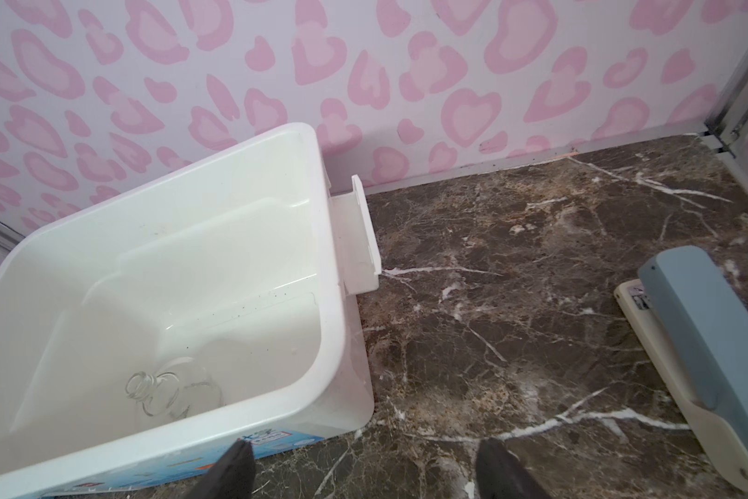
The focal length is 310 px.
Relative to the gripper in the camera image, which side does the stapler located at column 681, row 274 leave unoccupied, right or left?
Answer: Left.
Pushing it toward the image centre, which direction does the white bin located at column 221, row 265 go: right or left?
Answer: Right.
